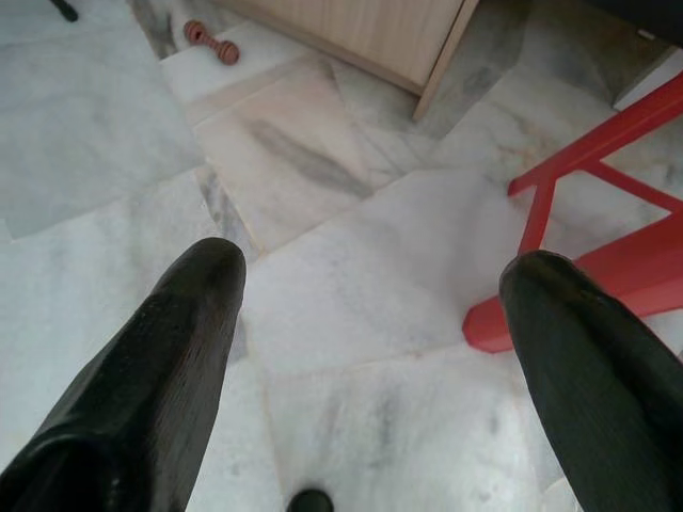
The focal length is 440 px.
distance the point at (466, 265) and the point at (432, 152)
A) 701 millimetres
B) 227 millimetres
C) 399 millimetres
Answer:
B
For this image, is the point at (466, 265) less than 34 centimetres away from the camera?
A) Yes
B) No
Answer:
B
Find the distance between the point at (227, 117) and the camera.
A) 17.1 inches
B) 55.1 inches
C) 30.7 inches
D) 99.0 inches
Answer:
C
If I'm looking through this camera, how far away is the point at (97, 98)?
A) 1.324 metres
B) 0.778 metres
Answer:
B
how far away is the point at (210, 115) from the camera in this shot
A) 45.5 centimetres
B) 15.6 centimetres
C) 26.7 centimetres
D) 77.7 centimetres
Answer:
D
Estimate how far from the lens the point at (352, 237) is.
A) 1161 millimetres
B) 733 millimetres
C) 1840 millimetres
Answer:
B
